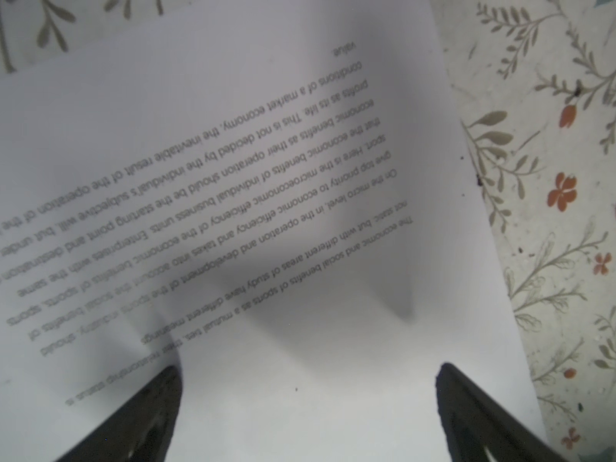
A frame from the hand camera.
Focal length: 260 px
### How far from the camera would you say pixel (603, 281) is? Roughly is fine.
It's about 5 in away.

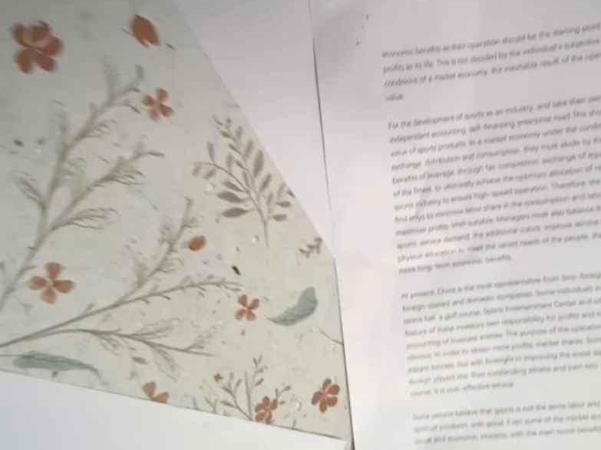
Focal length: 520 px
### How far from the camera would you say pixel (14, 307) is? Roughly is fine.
It's about 7 in away.

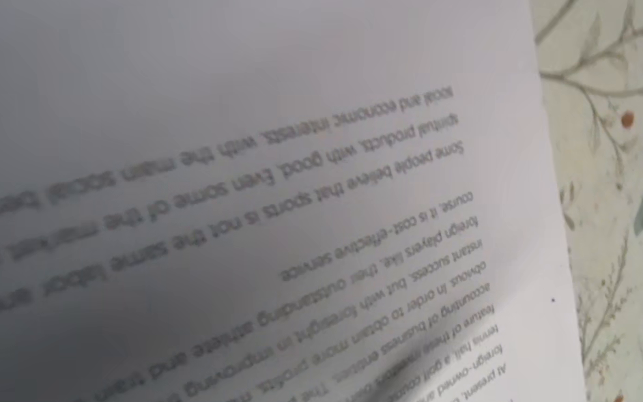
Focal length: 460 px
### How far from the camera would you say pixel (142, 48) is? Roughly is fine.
It's about 4 in away.

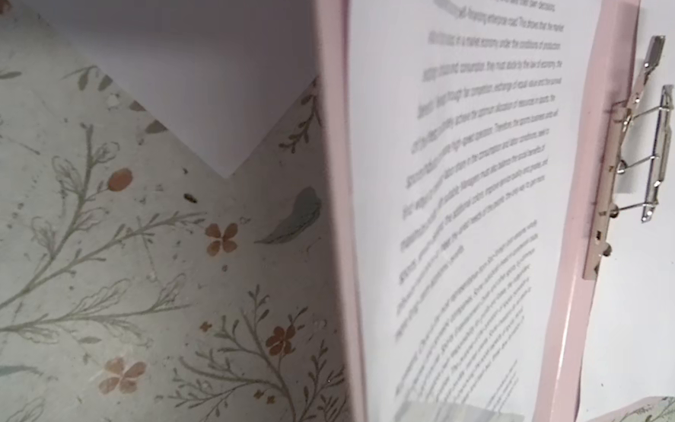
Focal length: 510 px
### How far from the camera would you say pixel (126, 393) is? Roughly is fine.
It's about 7 in away.

